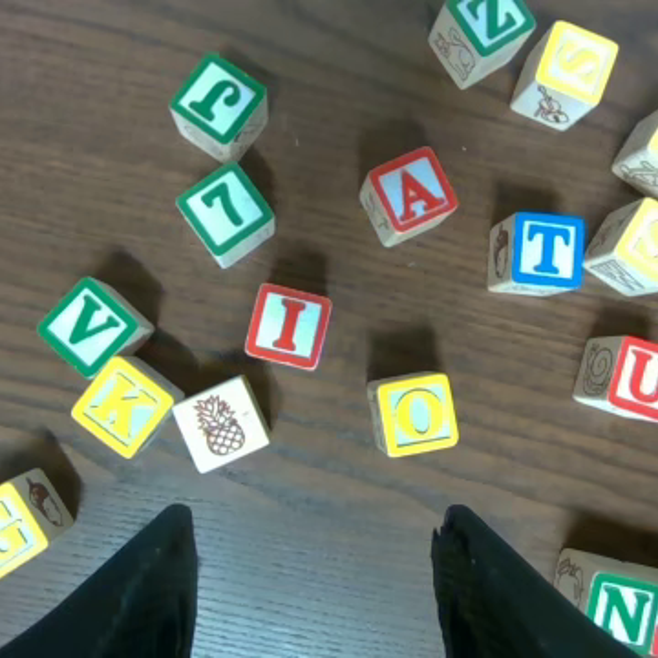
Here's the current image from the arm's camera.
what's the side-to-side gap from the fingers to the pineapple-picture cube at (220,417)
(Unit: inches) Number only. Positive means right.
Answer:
-1.4
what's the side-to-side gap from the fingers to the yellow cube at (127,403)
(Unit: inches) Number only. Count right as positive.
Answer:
-2.8
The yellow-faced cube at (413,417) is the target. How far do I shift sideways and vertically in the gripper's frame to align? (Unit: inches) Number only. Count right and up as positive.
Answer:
[1.7, -2.6]
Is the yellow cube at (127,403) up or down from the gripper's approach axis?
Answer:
down
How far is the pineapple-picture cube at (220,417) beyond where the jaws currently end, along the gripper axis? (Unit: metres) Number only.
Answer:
0.125
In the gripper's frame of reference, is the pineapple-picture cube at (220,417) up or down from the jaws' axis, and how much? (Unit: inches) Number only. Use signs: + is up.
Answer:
-2.5
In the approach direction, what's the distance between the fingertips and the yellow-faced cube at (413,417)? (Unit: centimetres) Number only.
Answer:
12.9
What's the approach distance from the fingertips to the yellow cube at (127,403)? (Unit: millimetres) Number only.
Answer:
126
